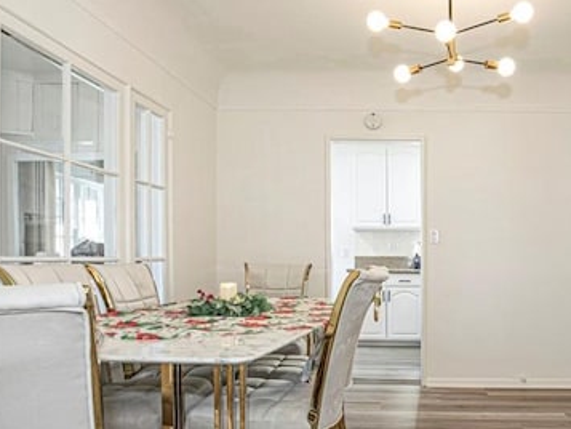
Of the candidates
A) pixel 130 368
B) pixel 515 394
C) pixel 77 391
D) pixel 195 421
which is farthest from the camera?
pixel 515 394

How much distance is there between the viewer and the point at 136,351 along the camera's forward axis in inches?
60.4

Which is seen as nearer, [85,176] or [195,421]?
[195,421]

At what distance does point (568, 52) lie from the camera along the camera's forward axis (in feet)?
13.2

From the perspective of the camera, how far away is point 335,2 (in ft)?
11.2

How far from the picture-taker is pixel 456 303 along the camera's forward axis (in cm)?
452

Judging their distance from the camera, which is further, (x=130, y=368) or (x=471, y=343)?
(x=471, y=343)

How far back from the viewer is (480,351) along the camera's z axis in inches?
176

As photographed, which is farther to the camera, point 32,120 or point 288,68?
point 288,68

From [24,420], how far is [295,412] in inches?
41.4

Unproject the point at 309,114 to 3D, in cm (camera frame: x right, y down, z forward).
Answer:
(21, -81, 477)

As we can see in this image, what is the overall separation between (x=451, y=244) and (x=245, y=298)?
252cm

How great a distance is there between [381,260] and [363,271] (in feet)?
16.4

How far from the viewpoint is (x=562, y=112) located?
4489mm

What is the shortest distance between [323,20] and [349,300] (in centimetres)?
232

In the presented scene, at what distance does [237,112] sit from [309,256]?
4.28 ft

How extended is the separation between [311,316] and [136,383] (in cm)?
71

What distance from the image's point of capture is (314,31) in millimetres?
3864

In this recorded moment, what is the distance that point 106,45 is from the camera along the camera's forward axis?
308 cm

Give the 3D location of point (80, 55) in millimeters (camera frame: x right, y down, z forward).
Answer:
(-934, -731, 2850)

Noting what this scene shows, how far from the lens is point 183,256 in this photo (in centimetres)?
410

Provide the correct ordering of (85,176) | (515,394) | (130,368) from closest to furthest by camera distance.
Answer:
(130,368)
(85,176)
(515,394)

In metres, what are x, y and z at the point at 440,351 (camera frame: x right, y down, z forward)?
(1.24, 1.09, 4.51)
